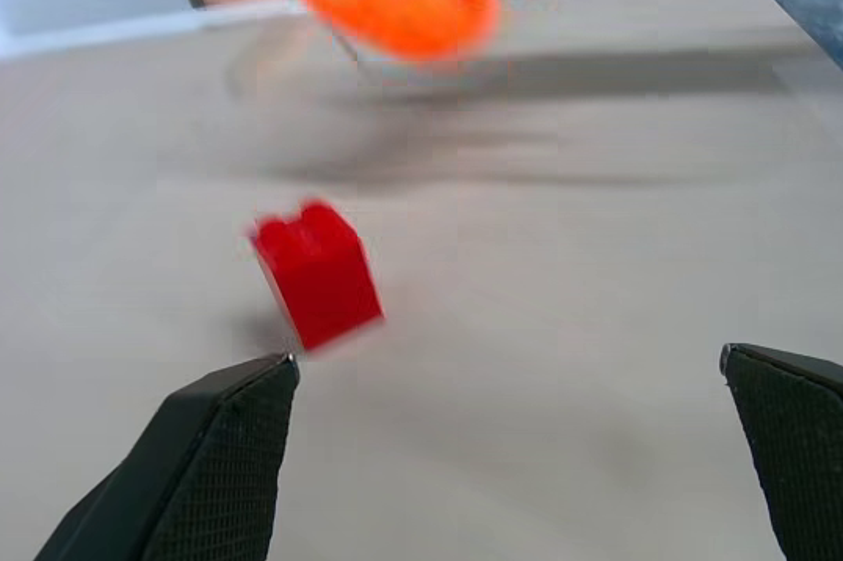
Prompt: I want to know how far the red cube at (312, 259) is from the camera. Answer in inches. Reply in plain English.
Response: The distance between the lens and the red cube at (312, 259) is 7.9in.

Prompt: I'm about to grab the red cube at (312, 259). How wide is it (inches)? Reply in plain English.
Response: For the red cube at (312, 259), the width is 1.3in.

